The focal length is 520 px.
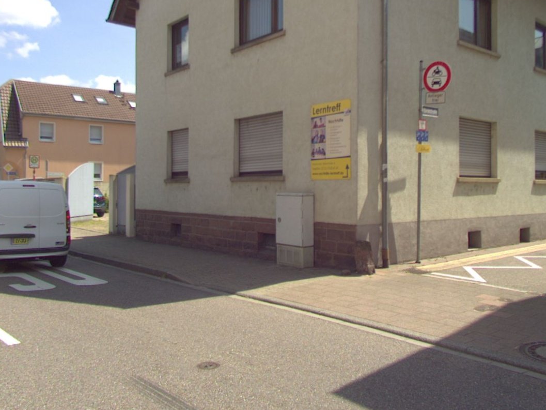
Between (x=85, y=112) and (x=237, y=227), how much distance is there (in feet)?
103

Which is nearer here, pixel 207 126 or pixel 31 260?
pixel 31 260

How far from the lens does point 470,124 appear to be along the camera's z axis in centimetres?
1169

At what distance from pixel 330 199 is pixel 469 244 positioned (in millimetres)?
3749

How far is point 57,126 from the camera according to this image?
37542 mm

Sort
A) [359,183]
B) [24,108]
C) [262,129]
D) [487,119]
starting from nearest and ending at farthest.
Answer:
[359,183], [262,129], [487,119], [24,108]

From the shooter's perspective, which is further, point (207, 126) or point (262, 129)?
point (207, 126)

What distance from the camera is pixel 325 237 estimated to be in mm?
9567

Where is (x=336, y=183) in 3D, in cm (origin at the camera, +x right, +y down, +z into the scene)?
(115, -38, 939)

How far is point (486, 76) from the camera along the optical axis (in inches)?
463

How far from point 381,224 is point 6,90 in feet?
122

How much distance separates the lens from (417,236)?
10.1 metres

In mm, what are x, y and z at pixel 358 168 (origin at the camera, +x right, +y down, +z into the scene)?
(1494, -611, 8988)

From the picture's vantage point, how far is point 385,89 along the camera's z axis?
9381 millimetres

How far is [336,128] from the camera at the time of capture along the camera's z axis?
934 cm

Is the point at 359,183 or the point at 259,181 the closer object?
the point at 359,183

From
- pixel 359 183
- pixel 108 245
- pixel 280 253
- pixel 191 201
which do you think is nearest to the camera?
pixel 359 183

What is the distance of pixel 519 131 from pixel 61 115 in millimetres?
33171

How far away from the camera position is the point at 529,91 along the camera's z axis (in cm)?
1322

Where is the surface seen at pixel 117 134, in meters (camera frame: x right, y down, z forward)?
(-12.31, -5.38, 40.13)

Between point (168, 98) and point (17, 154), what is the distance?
26693 mm

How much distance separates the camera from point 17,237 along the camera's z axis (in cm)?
914

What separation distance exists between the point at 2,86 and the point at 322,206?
36377 millimetres
